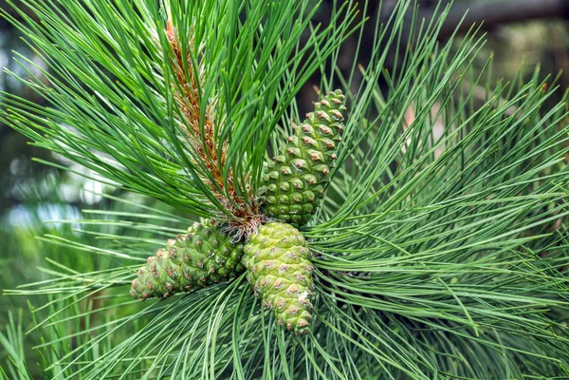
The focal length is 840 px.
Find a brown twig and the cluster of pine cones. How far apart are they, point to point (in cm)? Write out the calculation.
Brown twig: at (208, 135), depth ≈ 43.5 cm
Cluster of pine cones: at (272, 238), depth ≈ 41.4 cm
Difference across the image ≈ 6.2 cm
Depth difference = 43.5 − 41.4 = 2.1 cm
Straight-line distance = √(difference across the image² + depth difference²) = √(6.2² + 2.1²) = 6.5 cm
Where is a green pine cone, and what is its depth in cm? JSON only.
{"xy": [304, 163], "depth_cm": 42.7}
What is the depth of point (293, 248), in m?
0.41
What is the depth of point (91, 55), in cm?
41.8
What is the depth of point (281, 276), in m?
0.40
